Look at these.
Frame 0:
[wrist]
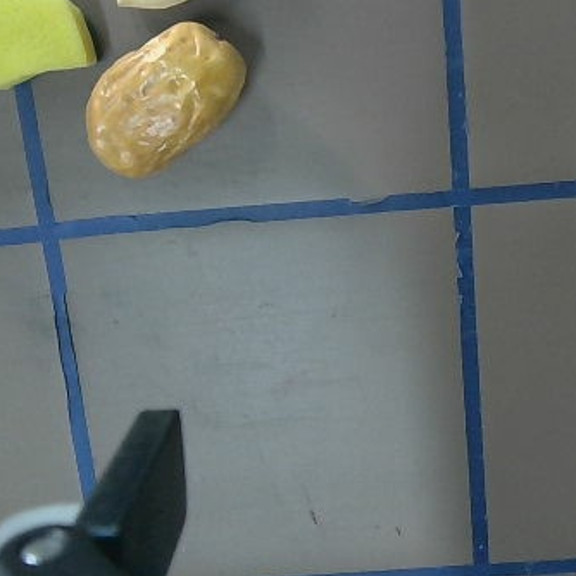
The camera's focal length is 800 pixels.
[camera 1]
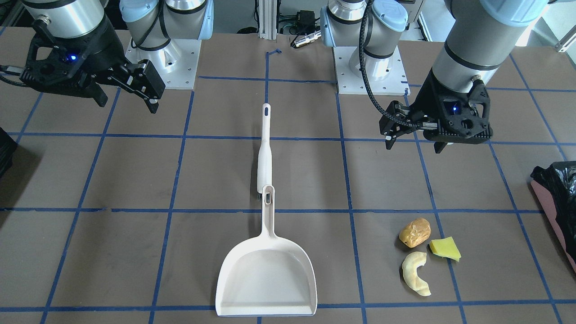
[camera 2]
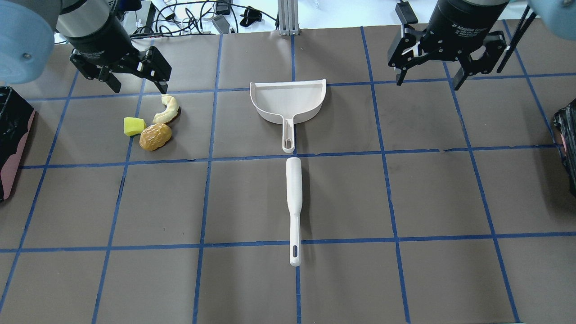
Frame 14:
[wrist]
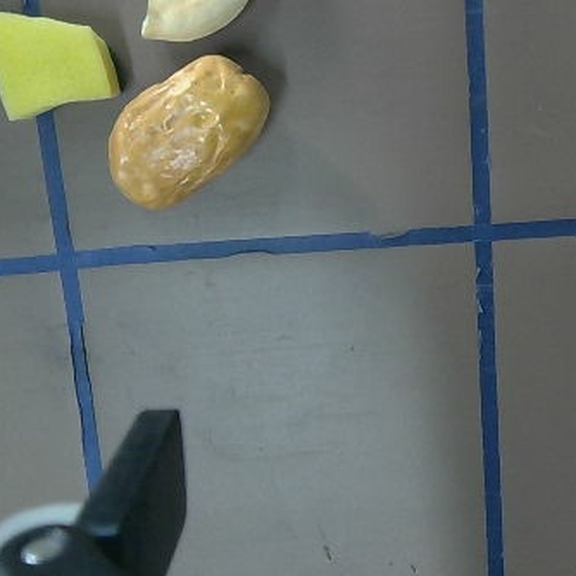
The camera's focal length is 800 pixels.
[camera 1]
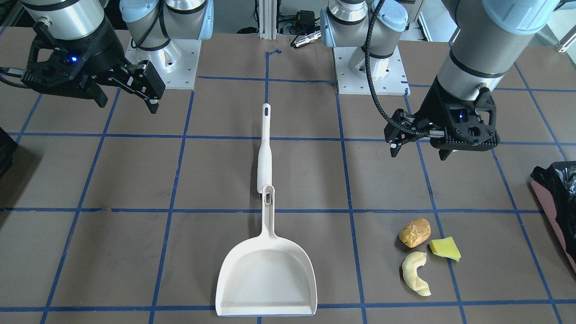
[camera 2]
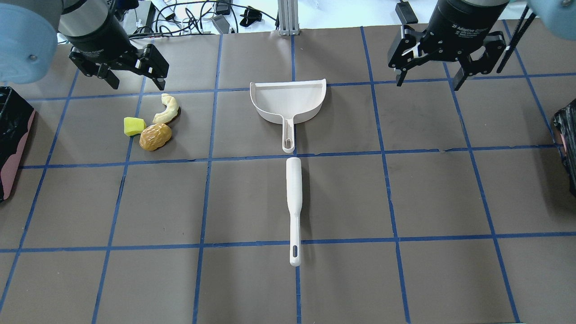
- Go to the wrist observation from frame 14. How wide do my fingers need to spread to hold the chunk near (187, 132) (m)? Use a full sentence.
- Width-wise, the chunk near (187, 132) comes in at 0.054 m.
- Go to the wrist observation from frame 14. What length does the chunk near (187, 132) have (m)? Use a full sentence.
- Measured along its longest side, the chunk near (187, 132) is about 0.091 m.
